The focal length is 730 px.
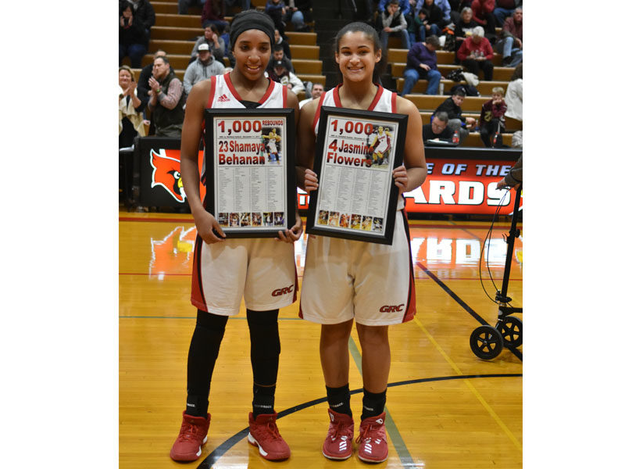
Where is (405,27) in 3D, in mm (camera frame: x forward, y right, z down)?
(14456, 1841, -4110)

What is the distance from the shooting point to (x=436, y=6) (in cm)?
1492

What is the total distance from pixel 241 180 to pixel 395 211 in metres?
0.67

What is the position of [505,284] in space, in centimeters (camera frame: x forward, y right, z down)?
(490, 130, 33)

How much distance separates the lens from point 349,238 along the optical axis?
308 cm

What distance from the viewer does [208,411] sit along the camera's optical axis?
3870mm

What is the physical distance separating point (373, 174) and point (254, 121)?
0.55 metres

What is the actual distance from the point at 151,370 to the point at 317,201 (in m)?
1.91

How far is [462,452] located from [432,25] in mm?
12456

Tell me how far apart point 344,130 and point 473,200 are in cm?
704

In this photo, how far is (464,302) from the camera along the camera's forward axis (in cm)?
616

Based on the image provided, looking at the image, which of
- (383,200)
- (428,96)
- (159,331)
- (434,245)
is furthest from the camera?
(428,96)

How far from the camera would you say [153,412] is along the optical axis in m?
3.83

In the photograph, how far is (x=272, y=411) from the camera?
343 centimetres

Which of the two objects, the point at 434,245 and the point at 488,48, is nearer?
the point at 434,245

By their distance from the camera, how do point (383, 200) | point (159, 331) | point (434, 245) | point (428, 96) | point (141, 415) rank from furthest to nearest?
point (428, 96), point (434, 245), point (159, 331), point (141, 415), point (383, 200)

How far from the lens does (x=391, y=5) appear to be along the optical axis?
46.4 feet

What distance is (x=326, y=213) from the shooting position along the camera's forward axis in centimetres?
311

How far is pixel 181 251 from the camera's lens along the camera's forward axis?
7657 mm

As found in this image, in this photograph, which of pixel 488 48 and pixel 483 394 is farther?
pixel 488 48

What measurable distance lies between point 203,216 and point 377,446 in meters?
1.33

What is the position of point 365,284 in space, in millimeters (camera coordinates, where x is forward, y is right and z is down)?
(3203, 232, 218)

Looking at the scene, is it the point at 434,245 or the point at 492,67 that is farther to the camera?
the point at 492,67
